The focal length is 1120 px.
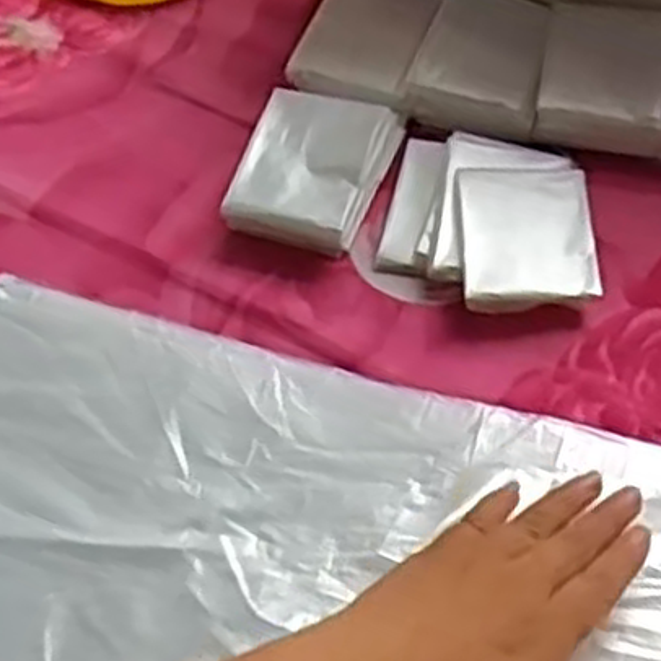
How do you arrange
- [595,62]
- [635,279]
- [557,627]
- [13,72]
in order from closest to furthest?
[557,627], [635,279], [595,62], [13,72]

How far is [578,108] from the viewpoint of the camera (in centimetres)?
56.3

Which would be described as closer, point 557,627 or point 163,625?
point 557,627

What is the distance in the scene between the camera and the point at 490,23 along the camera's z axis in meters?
0.60

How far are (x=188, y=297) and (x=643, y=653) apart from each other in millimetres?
271

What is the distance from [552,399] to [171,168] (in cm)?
24.2

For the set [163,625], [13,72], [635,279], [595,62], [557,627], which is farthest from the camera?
[13,72]

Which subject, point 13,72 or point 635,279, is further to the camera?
point 13,72

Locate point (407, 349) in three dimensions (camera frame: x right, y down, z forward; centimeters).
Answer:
(3.6, 0.9, 51.9)

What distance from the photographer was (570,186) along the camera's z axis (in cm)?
55.0

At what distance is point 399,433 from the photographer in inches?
19.28

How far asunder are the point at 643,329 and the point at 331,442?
0.15 metres

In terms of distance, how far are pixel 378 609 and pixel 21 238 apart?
0.31 metres

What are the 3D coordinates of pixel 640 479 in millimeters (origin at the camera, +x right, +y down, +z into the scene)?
(129, 62, 459)

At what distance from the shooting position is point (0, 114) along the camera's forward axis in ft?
2.11

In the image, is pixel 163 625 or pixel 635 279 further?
pixel 635 279

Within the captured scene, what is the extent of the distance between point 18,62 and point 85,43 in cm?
3.9

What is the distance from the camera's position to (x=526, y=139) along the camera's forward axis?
1.921ft

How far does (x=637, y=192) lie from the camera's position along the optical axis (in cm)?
55.1

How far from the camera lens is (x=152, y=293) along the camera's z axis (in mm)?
558

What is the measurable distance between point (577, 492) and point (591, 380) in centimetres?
7.4

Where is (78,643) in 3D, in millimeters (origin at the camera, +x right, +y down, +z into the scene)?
(-98, 123, 449)

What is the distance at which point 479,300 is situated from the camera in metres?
0.51
